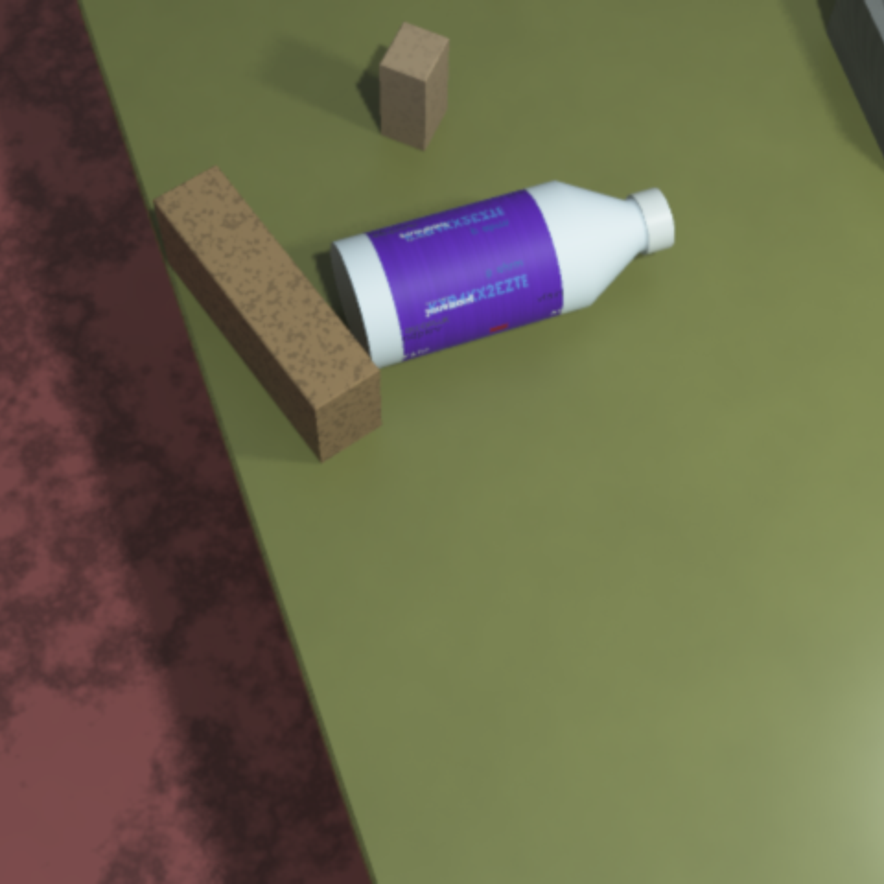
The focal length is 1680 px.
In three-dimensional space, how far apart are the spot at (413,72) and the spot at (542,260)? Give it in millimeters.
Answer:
119 mm
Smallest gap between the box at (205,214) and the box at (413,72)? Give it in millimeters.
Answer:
95 mm
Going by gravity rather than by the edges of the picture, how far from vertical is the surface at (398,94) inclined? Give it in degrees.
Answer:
0 degrees
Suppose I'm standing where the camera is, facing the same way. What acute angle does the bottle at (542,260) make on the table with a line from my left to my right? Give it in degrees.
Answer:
19 degrees
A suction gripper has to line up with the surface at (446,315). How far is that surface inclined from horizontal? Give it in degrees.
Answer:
60 degrees
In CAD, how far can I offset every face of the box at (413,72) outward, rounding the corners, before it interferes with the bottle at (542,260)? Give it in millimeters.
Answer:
61 mm
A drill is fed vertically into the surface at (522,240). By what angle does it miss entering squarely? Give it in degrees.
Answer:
15 degrees
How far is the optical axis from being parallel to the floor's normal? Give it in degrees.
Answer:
25 degrees
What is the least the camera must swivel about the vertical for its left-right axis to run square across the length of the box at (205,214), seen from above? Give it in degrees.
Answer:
38 degrees
